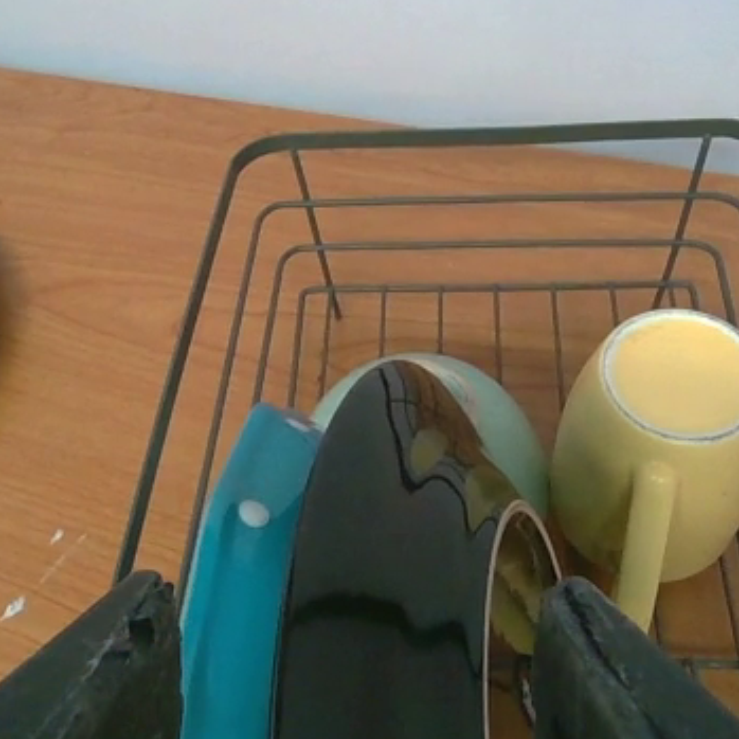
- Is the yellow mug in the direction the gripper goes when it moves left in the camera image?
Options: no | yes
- no
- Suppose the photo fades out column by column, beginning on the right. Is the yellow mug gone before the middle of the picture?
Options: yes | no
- yes
